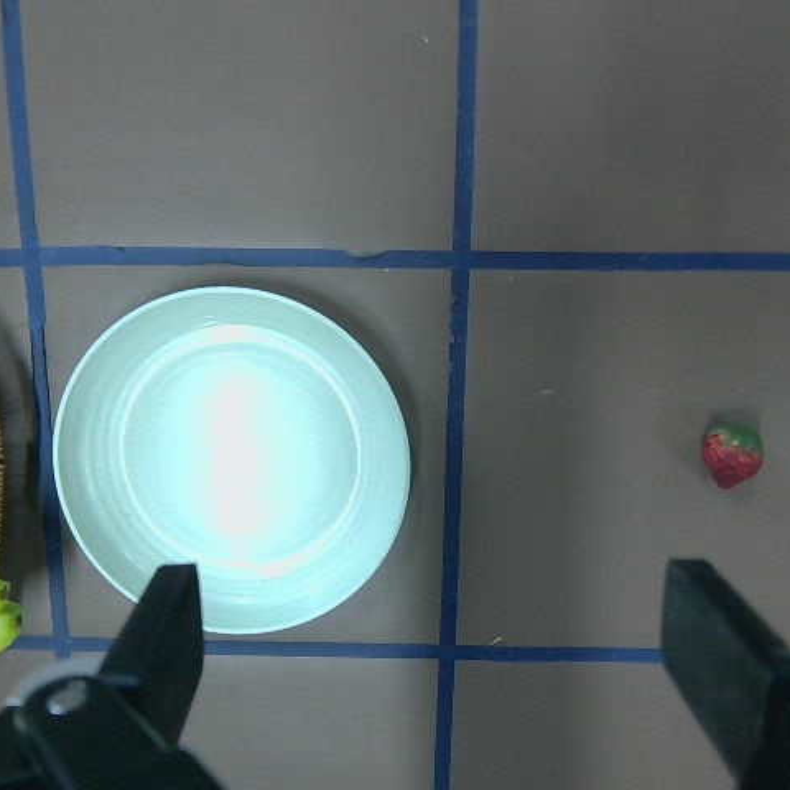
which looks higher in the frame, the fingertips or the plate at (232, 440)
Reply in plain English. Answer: In the frame, the plate at (232, 440) appears higher than the fingertips.
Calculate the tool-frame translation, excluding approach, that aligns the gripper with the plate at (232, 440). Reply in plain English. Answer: Aligning the claw with the plate at (232, 440) in the end effector's frame takes 9.9 centimeters to the left and 4.6 centimeters down.
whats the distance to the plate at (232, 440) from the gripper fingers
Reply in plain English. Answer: From the end effector fingertips to the plate it is 29.6 centimeters.
